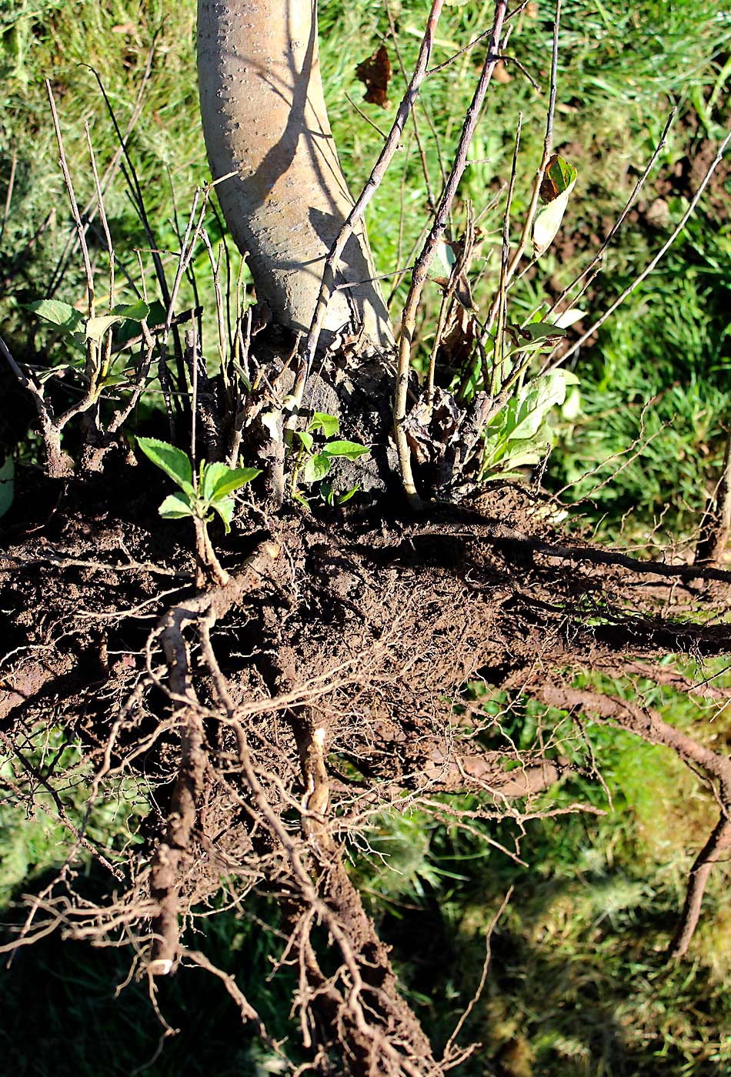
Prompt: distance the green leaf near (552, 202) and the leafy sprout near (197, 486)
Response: approximately 32.9 centimeters

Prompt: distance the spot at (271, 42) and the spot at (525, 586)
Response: approximately 45.9 centimeters

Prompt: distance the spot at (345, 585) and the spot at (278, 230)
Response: approximately 28.8 centimeters

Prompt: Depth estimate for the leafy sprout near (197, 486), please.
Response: approximately 77.0 centimeters

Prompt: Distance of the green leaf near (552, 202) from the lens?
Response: approximately 80.4 centimeters

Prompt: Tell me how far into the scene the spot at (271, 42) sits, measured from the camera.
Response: approximately 83.9 centimeters

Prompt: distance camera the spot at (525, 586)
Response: approximately 86.5 centimeters

